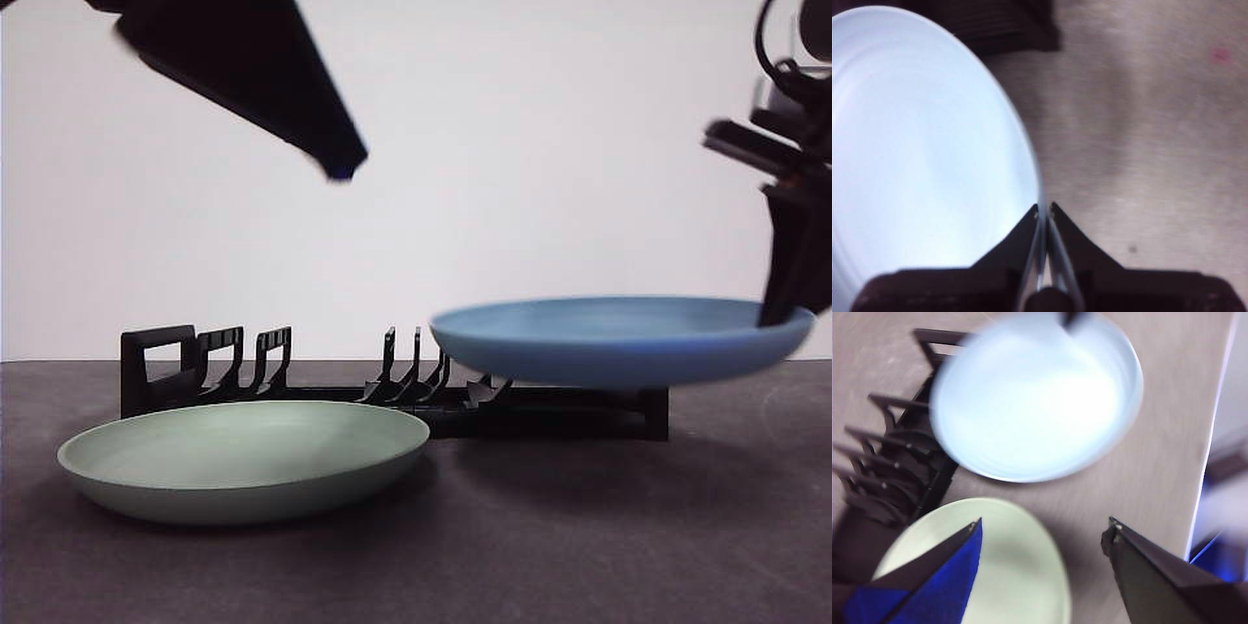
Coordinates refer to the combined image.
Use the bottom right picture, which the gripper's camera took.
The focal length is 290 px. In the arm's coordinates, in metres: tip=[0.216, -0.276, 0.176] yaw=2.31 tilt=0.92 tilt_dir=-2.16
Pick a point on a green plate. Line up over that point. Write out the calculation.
Green plate: at (1007, 572)
Going straight down, the gripper lands at: (1099, 584)
Error right in the image ≈ -0.091 m
Error up in the image ≈ 0.015 m
Image right, in the arm's axes = (cos(yaw), sin(yaw)) = (cos(2.31), sin(2.31)) = (-0.674, 0.739)
Image up, in the arm's axes = (-sin(yaw), cos(yaw)) = (-0.739, -0.674)
Move = error right × image right + error up × image up = -0.091 × (-0.674, 0.739) + 0.015 × (-0.739, -0.674) = (0.050, -0.077) m
Target = tip + move = (0.216, -0.276) + (0.050, -0.077) = (0.266, -0.353) m
Length of the move = √(0.050² + (-0.077)²) = 0.092 m
Lined up before the move (within 0.02 m)? 0.092 ≥ 0.02, so no
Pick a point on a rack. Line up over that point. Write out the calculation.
Rack: at (890, 461)
Going straight down, the gripper lands at: (1099, 584)
Error right in the image ≈ -0.191 m
Error up in the image ≈ 0.114 m
Image right, in the arm's axes = (cos(yaw), sin(yaw)) = (cos(2.31), sin(2.31)) = (-0.674, 0.739)
Image up, in the arm's axes = (-sin(yaw), cos(yaw)) = (-0.739, -0.674)
Move = error right × image right + error up × image up = -0.191 × (-0.674, 0.739) + 0.114 × (-0.739, -0.674) = (0.044, -0.218) m
Target = tip + move = (0.216, -0.276) + (0.044, -0.218) = (0.260, -0.494) m
Length of the move = √(0.044² + (-0.218)²) = 0.222 m
Lined up before the move (within 0.02 m)? 0.222 ≥ 0.02, so no
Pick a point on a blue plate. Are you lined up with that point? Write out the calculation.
Blue plate: at (1037, 396)
Going straight down, the gripper lands at: (1099, 584)
Error right in the image ≈ -0.047 m
Error up in the image ≈ 0.200 m
Image right, in the arm's axes = (cos(yaw), sin(yaw)) = (cos(2.31), sin(2.31)) = (-0.674, 0.739)
Image up, in the arm's axes = (-sin(yaw), cos(yaw)) = (-0.739, -0.674)
Move = error right × image right + error up × image up = -0.047 × (-0.674, 0.739) + 0.200 × (-0.739, -0.674) = (-0.116, -0.170) m
Target = tip + move = (0.216, -0.276) + (-0.116, -0.170) = (0.100, -0.446) m
Length of the move = √((-0.116)² + (-0.170)²) = 0.206 m
Lined up (within 0.02 m)? 0.206 ≥ 0.02, so no
